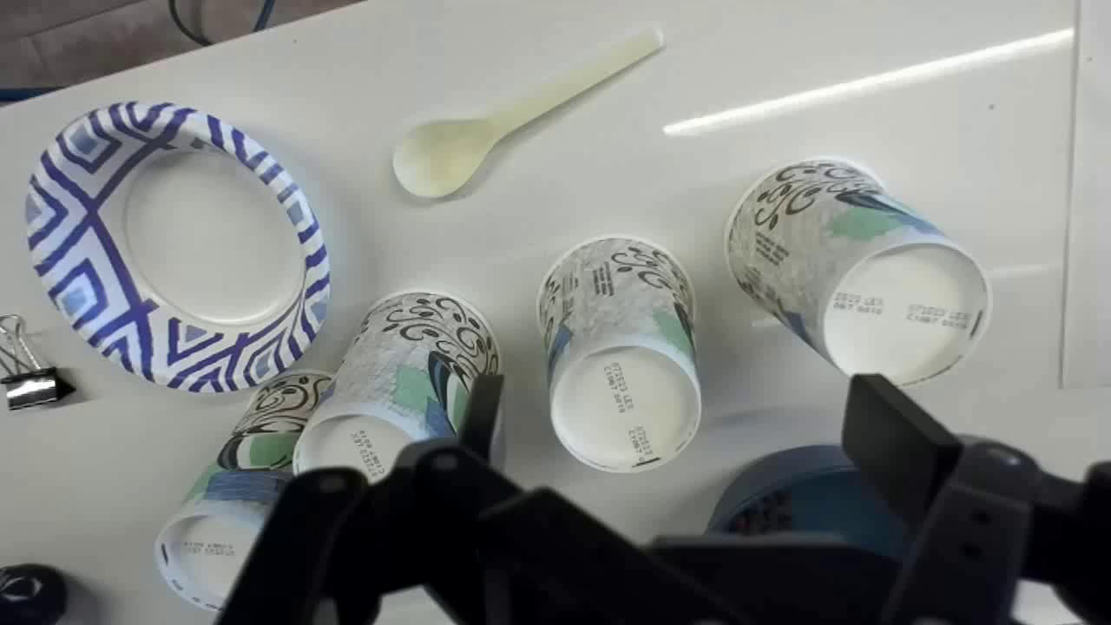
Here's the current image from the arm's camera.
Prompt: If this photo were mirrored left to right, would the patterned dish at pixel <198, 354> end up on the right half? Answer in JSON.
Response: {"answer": "yes"}

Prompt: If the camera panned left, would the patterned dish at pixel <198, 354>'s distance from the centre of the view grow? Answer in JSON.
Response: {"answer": "no"}

